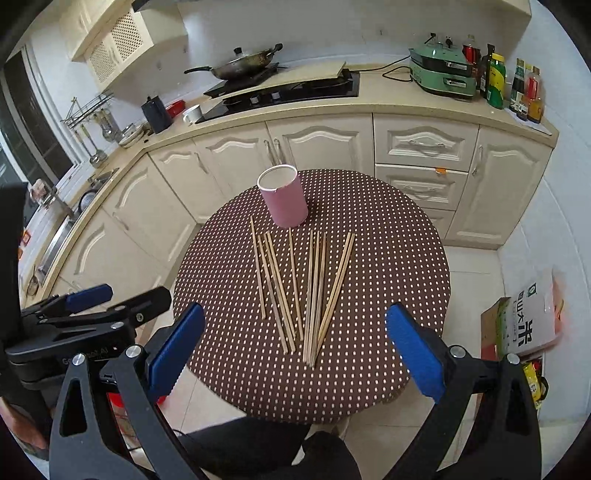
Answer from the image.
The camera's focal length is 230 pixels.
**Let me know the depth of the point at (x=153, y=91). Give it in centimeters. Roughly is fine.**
124 cm

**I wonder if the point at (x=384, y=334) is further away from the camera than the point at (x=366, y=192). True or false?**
false

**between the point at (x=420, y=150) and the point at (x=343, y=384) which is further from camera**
the point at (x=420, y=150)

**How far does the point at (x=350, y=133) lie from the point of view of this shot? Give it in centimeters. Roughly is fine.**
74 cm

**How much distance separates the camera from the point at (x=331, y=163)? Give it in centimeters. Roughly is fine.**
88 cm

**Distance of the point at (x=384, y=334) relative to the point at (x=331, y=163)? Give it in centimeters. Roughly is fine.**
73 cm

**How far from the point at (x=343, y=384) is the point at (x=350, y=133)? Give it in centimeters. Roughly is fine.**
76 cm

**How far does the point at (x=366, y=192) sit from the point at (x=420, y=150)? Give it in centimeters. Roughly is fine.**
42 cm

